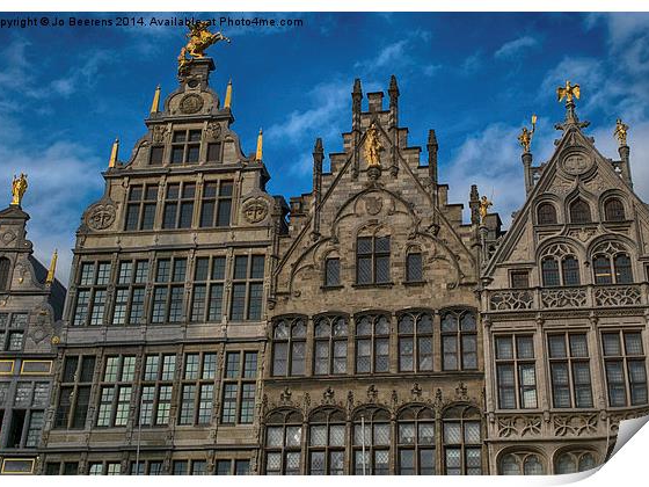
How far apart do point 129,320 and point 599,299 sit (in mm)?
12700

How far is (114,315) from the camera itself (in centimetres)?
2690

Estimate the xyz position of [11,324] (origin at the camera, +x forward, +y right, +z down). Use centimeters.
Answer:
(2712, -887, 228)

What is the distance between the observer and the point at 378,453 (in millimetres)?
24184

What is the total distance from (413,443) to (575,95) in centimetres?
1047

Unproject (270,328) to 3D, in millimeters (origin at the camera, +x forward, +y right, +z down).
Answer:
(25941, -1460, 2307)

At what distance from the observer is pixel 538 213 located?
85.2ft

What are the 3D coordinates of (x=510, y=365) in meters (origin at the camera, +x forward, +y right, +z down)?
(24.32, 4.73, 3.11)

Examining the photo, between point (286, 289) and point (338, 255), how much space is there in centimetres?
174

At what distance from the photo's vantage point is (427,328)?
25244 mm

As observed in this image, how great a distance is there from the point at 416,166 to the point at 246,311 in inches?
250

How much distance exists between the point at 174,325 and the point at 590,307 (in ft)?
36.5

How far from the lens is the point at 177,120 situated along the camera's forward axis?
29.2 m

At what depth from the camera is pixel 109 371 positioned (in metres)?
26.2

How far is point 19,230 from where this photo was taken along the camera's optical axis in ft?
92.3

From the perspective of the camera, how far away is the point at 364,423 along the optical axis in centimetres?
2434

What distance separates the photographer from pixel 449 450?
78.2 ft

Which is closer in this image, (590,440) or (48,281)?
(590,440)

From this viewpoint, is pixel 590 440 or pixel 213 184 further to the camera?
pixel 213 184

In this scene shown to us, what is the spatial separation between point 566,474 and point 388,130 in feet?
35.9
